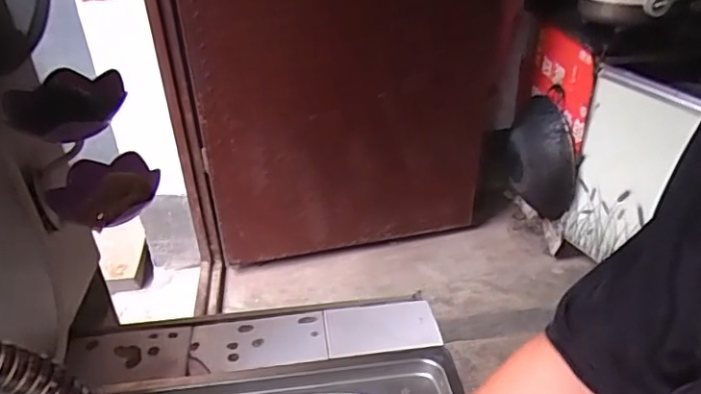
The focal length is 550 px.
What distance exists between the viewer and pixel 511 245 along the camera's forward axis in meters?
2.15

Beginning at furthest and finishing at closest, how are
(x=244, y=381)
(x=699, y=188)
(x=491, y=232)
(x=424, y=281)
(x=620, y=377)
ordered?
(x=491, y=232) → (x=424, y=281) → (x=244, y=381) → (x=620, y=377) → (x=699, y=188)

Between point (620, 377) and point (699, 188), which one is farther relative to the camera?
point (620, 377)

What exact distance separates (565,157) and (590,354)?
163.3 centimetres

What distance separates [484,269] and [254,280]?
32.99 inches

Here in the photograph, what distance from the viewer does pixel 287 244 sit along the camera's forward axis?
2008 millimetres

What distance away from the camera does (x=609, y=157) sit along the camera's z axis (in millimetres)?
1764

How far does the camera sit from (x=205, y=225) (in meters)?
1.93

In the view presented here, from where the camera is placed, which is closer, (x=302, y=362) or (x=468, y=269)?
(x=302, y=362)

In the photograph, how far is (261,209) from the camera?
188.1 centimetres

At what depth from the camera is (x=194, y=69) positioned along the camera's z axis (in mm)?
1593

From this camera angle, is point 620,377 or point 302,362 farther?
point 302,362

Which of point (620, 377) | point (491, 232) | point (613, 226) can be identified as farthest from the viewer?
point (491, 232)

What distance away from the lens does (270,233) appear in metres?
1.95

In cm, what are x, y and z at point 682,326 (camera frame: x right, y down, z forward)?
(16.5, 6.5, 27.8)

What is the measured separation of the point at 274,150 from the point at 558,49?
103.0 cm

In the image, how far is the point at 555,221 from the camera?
1973mm

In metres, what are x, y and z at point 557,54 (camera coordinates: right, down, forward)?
(0.705, -0.487, 1.915)

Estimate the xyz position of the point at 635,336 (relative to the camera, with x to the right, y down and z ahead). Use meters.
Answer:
(0.159, 0.078, 0.311)

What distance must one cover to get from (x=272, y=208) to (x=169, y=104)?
19.17 inches

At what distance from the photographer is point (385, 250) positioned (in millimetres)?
2097

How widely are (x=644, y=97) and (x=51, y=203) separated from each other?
166.7cm

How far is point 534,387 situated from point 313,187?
161.5 centimetres
